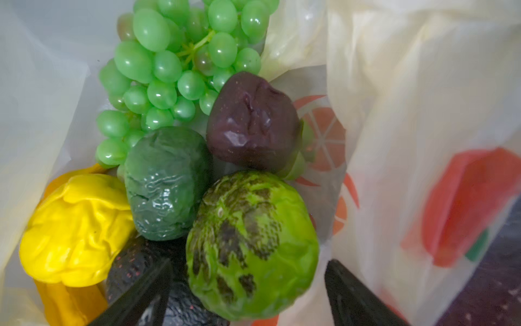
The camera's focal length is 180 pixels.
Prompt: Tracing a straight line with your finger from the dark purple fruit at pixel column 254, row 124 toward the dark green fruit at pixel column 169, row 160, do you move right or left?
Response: left

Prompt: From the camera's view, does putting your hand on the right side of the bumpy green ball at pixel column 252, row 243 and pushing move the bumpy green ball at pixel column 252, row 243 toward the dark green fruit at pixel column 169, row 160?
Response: yes

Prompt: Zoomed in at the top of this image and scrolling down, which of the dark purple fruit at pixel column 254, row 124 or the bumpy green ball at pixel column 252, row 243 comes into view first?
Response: the dark purple fruit

